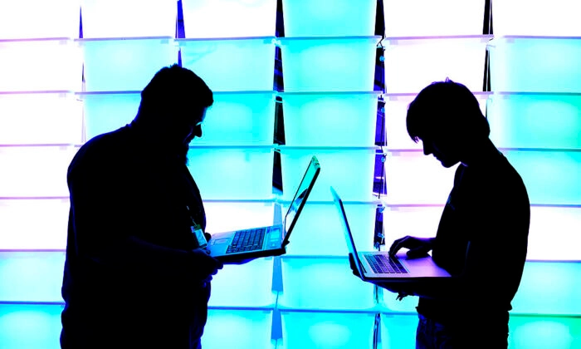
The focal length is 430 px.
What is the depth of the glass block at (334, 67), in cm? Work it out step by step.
Endpoints: (282, 65), (375, 63)
True size ~ 32.2 cm
Size in the image = sqrt((375 - 282)**2 + (65 - 63)**2) = 93 px
Distance from the camera = focal length * true size / size in the image = 430 * 32.2 / 93 = 148.9 cm
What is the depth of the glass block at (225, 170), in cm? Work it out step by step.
Endpoints: (189, 170), (272, 170)
True size ~ 29.7 cm
Size in the image = 272 - 189 = 83 px
Distance from the camera = focal length * true size / size in the image = 430 * 29.7 / 83 = 153.9 cm
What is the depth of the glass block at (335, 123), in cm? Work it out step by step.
Endpoints: (284, 119), (376, 119)
True size ~ 32.4 cm
Size in the image = 376 - 284 = 92 px
Distance from the camera = focal length * true size / size in the image = 430 * 32.4 / 92 = 151.4 cm
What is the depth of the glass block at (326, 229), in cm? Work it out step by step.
Endpoints: (289, 238), (373, 241)
True size ~ 29.8 cm
Size in the image = sqrt((373 - 289)**2 + (241 - 238)**2) = 84 px
Distance from the camera = focal length * true size / size in the image = 430 * 29.8 / 84 = 152.5 cm
